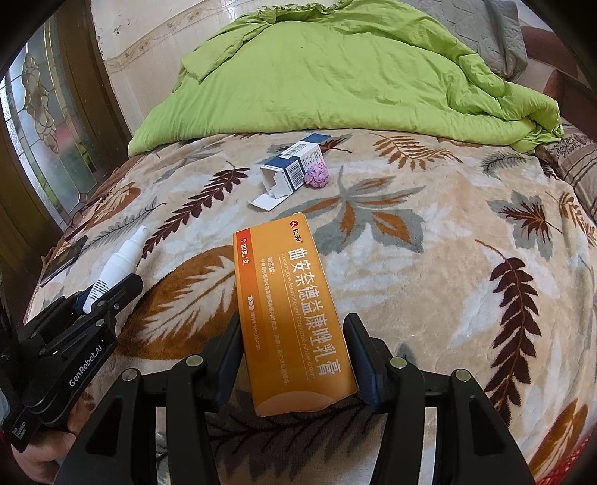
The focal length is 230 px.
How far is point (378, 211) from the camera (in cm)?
22.2
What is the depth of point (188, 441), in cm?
4.1
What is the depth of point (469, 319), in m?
0.125
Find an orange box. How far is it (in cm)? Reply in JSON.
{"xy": [293, 339], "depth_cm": 9.7}
